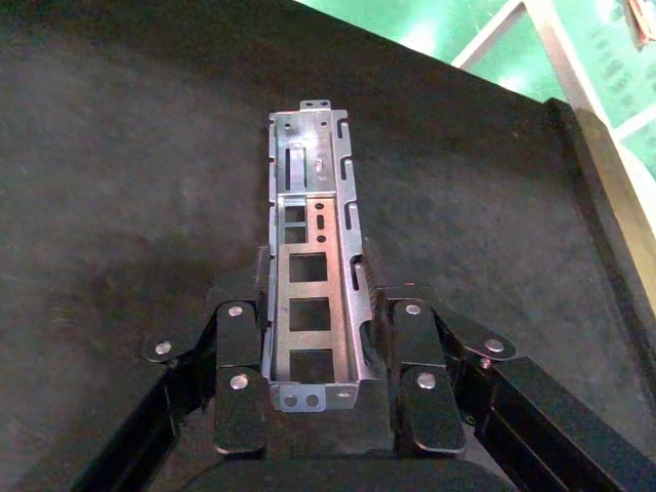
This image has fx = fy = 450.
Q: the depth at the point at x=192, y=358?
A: 0.106 metres
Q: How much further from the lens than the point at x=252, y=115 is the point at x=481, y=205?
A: 0.053 metres
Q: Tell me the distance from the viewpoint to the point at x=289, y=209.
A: 0.188 metres
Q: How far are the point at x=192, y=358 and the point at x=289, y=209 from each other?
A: 0.094 metres
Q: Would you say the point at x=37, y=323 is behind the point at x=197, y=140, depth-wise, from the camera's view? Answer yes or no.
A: No
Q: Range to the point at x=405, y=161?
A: 0.245 metres
